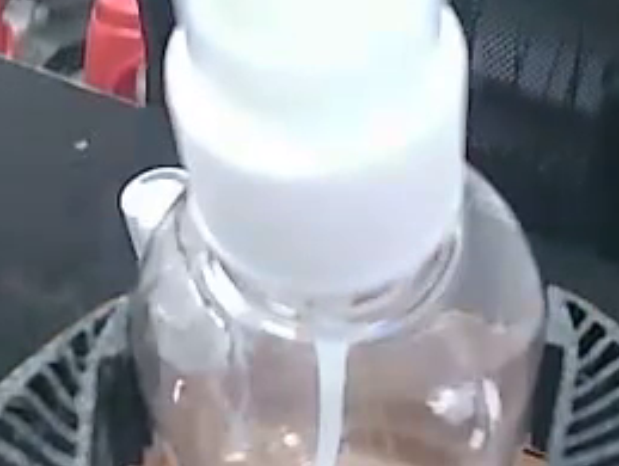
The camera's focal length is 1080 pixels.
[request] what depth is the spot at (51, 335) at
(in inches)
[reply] 16.3
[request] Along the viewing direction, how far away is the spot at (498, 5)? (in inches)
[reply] 26.3
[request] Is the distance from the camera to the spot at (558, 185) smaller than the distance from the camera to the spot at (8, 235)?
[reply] no
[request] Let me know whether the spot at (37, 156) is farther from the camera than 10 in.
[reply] yes
